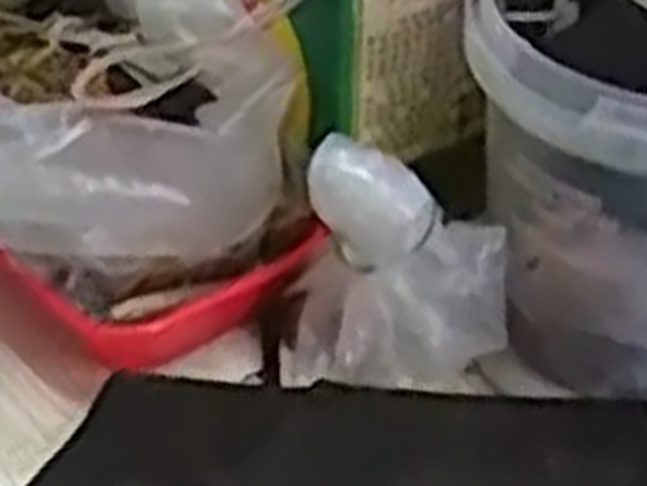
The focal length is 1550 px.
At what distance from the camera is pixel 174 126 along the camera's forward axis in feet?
1.864

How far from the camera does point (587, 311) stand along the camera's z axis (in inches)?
22.14

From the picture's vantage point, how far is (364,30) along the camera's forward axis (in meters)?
0.586

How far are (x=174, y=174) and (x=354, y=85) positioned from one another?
8.0cm

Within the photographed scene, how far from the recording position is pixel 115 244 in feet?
1.935

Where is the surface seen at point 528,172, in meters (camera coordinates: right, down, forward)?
(0.073, -0.025, 0.555)

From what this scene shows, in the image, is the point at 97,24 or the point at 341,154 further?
the point at 97,24

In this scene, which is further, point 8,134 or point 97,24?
point 97,24

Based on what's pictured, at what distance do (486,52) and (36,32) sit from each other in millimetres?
213

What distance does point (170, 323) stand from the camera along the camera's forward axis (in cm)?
59.2

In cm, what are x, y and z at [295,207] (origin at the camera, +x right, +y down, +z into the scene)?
(-1.1, -1.4, 62.6)

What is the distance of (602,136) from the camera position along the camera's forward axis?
49.8 centimetres

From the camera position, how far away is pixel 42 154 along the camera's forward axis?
568mm

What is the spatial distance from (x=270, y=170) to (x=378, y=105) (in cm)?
5.5

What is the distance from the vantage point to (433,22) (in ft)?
1.974

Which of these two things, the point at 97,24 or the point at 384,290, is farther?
the point at 97,24

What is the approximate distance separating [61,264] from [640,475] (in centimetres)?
23.0

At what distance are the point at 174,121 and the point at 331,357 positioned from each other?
0.106 m

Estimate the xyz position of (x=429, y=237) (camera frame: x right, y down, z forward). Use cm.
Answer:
(3.9, -0.2, 56.6)

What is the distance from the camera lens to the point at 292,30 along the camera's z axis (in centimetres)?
57.8

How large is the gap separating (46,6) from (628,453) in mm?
315
